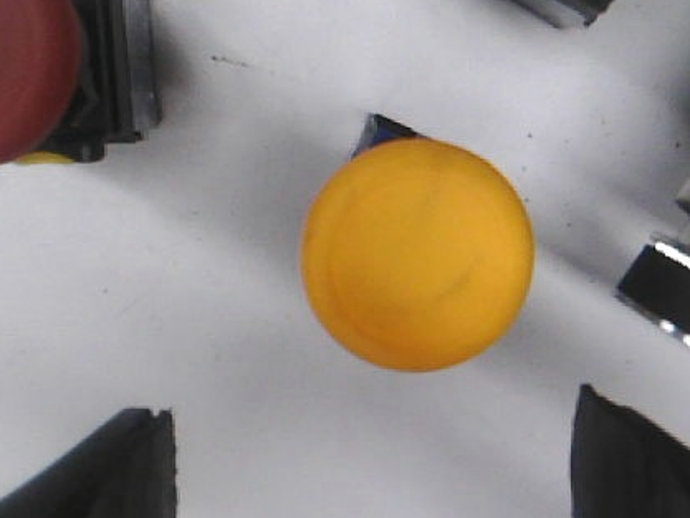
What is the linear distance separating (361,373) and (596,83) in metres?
0.093

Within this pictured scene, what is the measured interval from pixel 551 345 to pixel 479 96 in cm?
6.6

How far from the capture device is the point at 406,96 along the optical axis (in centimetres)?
19.8

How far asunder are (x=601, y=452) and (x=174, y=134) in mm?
130

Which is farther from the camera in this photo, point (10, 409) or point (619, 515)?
point (10, 409)

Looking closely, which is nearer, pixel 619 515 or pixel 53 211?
pixel 619 515

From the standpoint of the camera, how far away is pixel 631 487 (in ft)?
0.328

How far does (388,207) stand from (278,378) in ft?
0.310

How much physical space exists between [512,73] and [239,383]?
10.4cm

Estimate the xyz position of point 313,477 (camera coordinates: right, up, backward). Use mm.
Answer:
(-8, -58, -215)

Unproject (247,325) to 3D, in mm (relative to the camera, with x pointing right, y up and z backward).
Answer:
(-25, -17, -208)

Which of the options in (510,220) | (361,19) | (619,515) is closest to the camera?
(619,515)

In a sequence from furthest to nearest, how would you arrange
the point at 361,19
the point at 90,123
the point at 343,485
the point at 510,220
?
the point at 343,485, the point at 361,19, the point at 90,123, the point at 510,220

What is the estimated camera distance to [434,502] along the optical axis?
0.217m

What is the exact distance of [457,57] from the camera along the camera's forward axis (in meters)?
0.196

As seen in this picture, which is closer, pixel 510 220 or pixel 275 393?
pixel 510 220

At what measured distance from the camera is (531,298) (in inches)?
8.13

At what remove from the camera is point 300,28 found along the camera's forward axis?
7.67 inches

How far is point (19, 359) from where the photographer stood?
0.209 metres

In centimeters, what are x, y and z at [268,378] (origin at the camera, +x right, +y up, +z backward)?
(-2.0, -3.1, -21.0)

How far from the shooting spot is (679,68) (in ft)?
0.646

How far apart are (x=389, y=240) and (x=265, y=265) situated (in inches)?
3.22

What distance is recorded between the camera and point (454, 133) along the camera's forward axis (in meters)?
0.199
